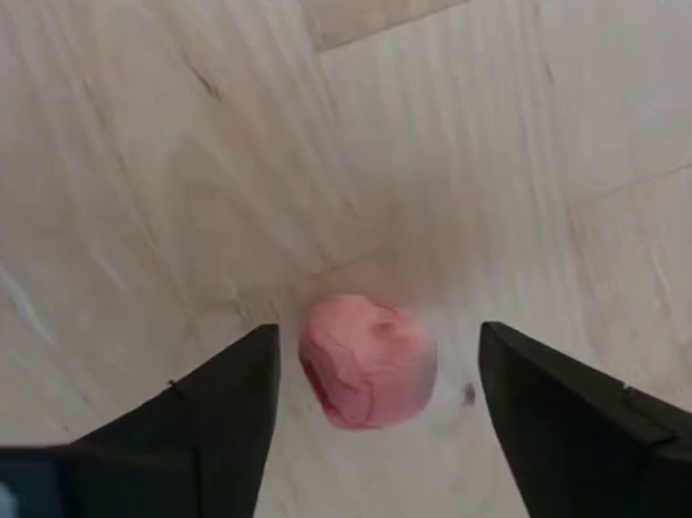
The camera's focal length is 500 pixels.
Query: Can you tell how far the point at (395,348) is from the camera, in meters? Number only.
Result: 0.100
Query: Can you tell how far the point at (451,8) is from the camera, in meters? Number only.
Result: 0.105
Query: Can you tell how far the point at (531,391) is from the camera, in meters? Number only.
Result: 0.083
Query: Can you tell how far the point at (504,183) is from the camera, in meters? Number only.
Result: 0.118
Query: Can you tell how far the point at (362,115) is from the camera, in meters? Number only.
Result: 0.109
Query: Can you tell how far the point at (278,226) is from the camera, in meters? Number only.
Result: 0.113
